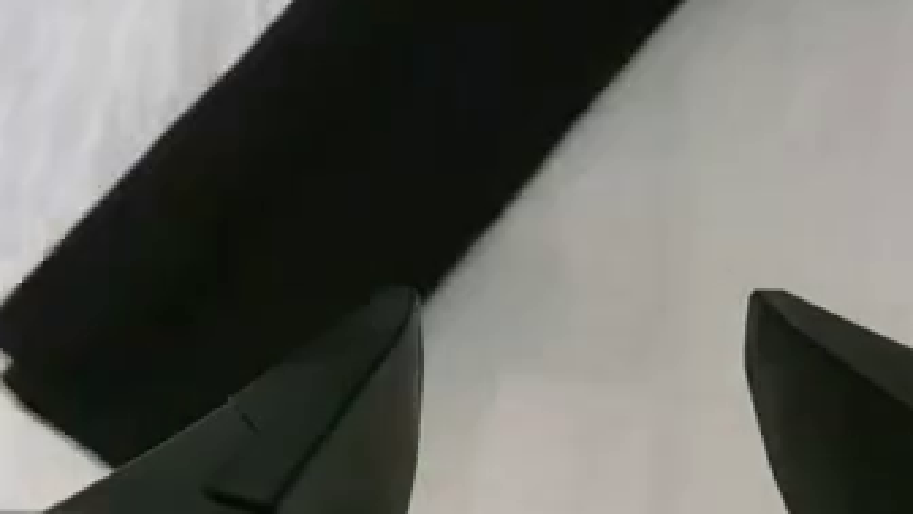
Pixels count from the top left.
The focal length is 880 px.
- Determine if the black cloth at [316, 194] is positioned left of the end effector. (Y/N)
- Y.
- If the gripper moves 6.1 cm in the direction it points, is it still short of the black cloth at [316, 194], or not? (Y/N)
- Y.
